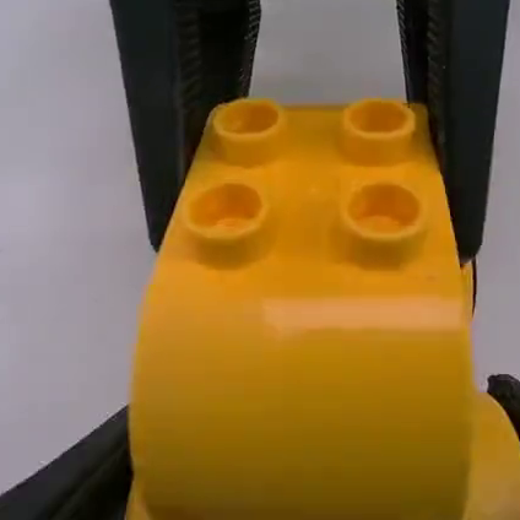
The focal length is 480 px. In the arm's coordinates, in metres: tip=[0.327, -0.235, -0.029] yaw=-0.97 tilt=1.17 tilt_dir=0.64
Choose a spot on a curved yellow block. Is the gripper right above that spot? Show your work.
Curved yellow block: pixel (359, 318)
Spot straight below the gripper: (335, 404)
Gap right in the image ≈ 0.008 m
Gap up in the image ≈ -0.011 m (as if seen from straight overhead; perspective puts the point's pixel above the landing spot)
Image right, in the arm's axes = (cos(yaw), sin(yaw)) = (cos(-0.97), sin(-0.97)) = (0.565, -0.825)
Image up, in the arm's axes = (-sin(yaw), cos(yaw)) = (0.825, 0.565)
Move = gap right · image right + gap up · image up = 0.008 · (0.565, -0.825) + (-0.011) · (0.825, 0.565) = (-0.005, -0.013) m
Goal = tip + move = (0.327, -0.235) + (-0.005, -0.013) = (0.322, -0.248) m
Length of the move = √((-0.005)² + (-0.013)²) = 0.014 m
Lined up (within 0.02 m)? 0.014 < 0.02, so yes
